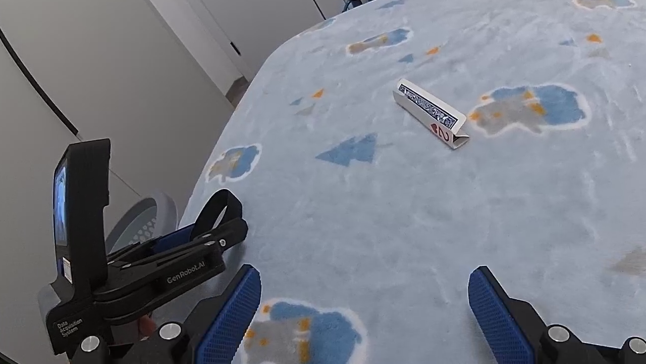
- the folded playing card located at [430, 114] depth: 0.21 metres
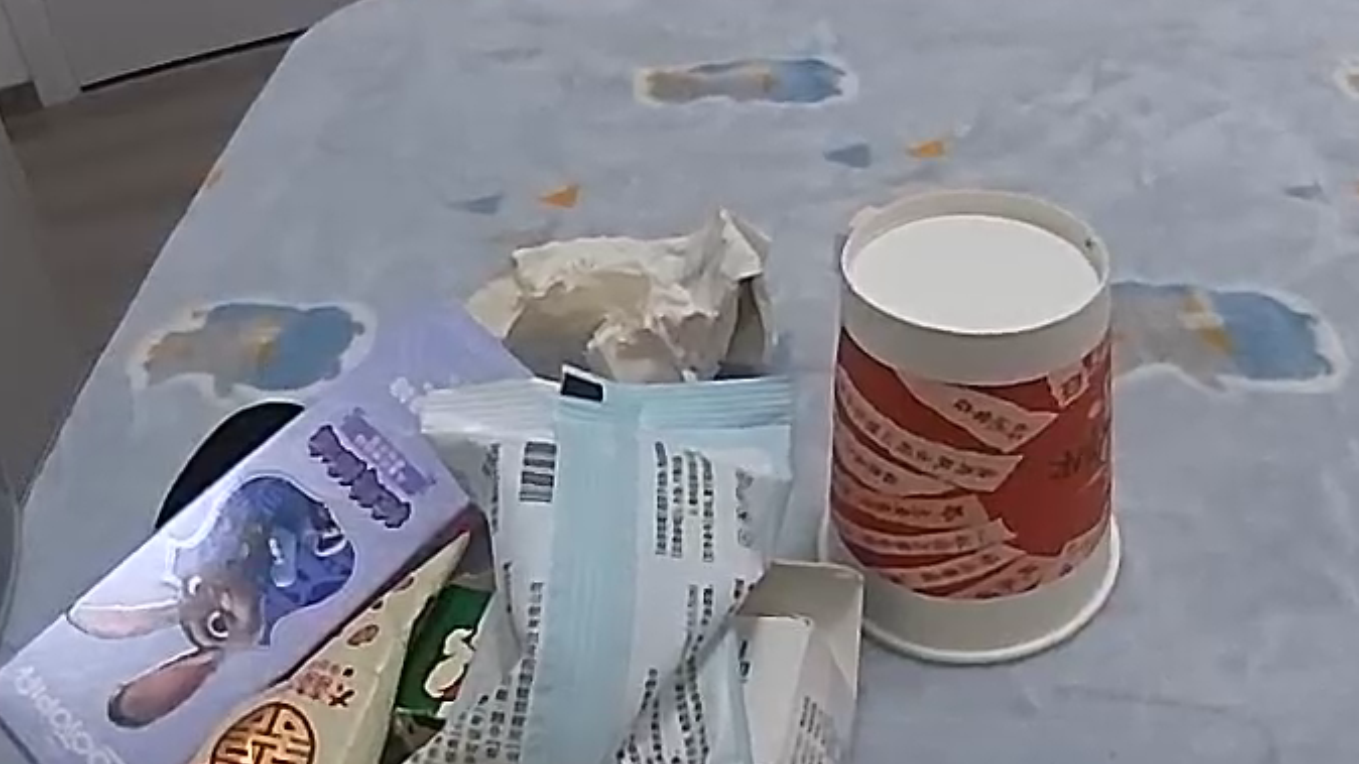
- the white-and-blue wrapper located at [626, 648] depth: 0.21 metres
